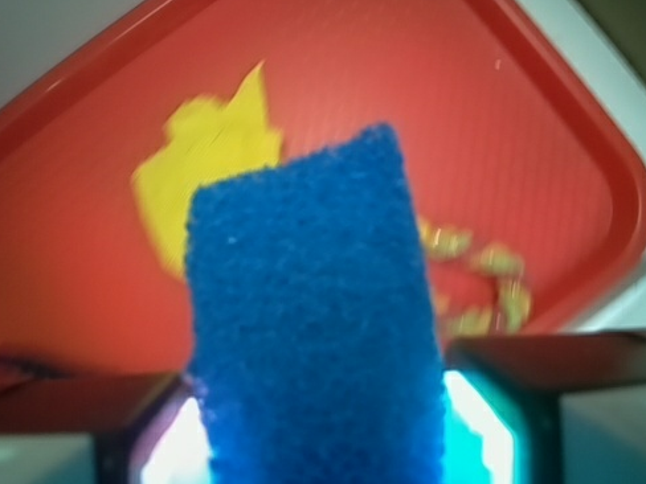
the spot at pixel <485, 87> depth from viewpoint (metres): 0.25
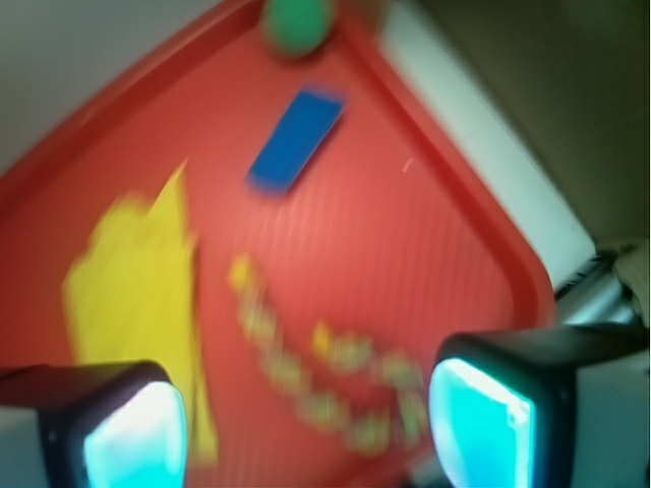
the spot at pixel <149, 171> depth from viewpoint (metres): 0.21
